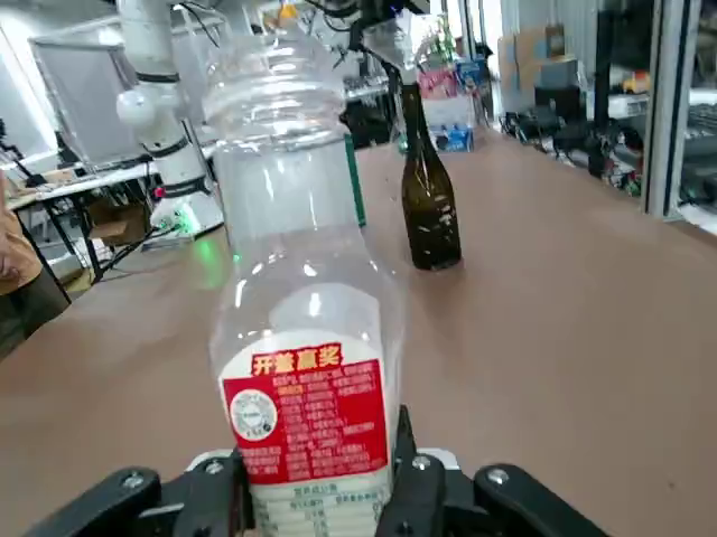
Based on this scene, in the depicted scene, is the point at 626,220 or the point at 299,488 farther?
the point at 626,220

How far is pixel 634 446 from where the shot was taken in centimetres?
36.8

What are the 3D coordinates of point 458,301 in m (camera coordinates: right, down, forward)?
(0.143, 0.045, 0.627)

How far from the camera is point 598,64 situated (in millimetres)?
1284

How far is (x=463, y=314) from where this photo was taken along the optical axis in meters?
0.60

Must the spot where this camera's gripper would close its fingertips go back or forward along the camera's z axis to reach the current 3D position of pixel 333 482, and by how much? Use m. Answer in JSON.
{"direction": "back", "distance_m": 0.044}

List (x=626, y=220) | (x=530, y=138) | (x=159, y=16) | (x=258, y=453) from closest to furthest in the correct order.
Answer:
1. (x=258, y=453)
2. (x=626, y=220)
3. (x=159, y=16)
4. (x=530, y=138)

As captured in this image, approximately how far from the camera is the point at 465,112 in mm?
1434

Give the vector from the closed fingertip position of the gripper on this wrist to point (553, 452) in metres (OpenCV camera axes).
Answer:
(0.179, 0.106, 0.223)

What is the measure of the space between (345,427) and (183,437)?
462 mm

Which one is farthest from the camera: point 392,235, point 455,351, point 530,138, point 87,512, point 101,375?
point 530,138

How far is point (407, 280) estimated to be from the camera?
719mm

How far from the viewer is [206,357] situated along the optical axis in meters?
0.64

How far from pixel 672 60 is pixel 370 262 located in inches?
28.82

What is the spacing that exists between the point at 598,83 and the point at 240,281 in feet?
4.96

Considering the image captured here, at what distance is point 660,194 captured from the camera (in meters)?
0.70

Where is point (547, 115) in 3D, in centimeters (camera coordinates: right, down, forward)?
(61.7, -51.1, 142.1)

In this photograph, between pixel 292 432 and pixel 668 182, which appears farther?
pixel 668 182

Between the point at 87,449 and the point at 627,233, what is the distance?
0.83 metres

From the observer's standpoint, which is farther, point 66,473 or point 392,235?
point 392,235

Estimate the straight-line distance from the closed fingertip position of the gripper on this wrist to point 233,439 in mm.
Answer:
373

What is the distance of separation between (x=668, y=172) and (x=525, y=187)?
334 mm

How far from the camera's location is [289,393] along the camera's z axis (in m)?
0.11

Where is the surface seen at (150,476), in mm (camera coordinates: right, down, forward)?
(-51, 50, 104)

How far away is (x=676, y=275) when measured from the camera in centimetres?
56.9

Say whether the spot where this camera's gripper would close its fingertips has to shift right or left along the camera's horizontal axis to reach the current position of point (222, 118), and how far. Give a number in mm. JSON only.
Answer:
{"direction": "left", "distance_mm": 28}
